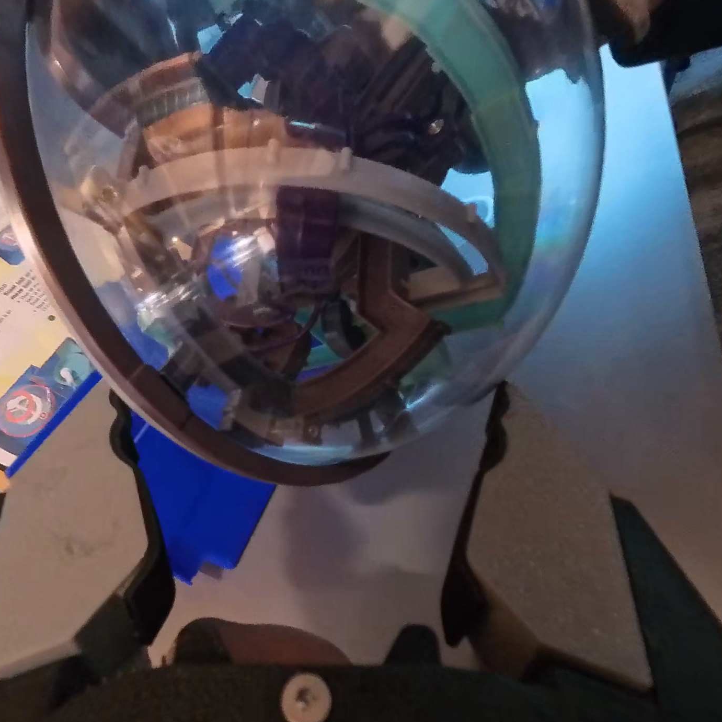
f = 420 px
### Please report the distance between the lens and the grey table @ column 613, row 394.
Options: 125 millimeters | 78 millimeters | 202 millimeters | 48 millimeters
202 millimeters

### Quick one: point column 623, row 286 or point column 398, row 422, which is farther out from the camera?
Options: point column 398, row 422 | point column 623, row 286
point column 623, row 286

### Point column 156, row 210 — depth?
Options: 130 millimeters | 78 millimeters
78 millimeters

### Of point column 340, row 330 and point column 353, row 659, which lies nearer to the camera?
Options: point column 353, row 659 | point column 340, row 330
point column 340, row 330

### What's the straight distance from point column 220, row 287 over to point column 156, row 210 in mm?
18 millimeters.

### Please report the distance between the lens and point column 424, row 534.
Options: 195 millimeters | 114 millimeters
195 millimeters

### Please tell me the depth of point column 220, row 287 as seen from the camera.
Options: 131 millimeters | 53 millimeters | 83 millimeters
83 millimeters

